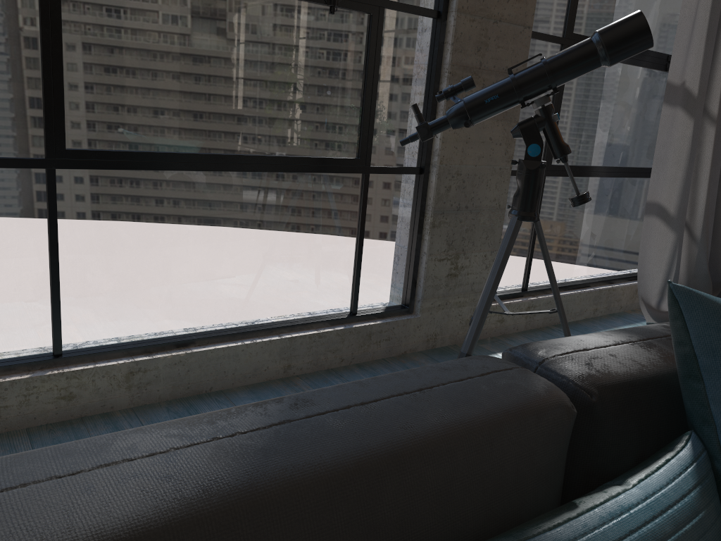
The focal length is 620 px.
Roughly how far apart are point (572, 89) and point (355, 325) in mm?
1625

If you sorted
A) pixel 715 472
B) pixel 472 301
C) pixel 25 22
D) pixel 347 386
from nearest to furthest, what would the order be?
1. pixel 347 386
2. pixel 715 472
3. pixel 25 22
4. pixel 472 301

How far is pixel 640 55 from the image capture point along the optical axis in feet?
10.9

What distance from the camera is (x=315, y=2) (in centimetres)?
219

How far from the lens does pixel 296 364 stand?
97.3 inches

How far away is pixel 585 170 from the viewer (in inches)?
130

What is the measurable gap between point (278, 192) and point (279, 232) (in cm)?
15

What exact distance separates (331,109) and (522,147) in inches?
43.1

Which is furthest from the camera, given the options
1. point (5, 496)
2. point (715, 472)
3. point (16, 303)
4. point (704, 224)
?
point (704, 224)

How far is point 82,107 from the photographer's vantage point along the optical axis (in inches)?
73.3

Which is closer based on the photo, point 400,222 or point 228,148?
point 228,148

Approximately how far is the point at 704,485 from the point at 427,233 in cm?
189

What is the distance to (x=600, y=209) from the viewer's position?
11.4 ft

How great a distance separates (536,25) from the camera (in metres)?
2.84

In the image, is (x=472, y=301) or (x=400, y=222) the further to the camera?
(x=472, y=301)

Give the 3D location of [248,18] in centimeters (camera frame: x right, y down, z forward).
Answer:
(-37, -84, 208)

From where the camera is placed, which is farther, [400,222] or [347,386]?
[400,222]

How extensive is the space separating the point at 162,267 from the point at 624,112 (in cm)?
259

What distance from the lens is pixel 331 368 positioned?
8.45 feet

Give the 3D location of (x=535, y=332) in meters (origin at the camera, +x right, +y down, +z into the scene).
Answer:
(0.91, 0.32, 3.24)

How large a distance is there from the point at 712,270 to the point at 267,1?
302 cm

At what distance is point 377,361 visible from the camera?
2689 millimetres

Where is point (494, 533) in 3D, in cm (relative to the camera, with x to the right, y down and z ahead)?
(17, 33, 79)
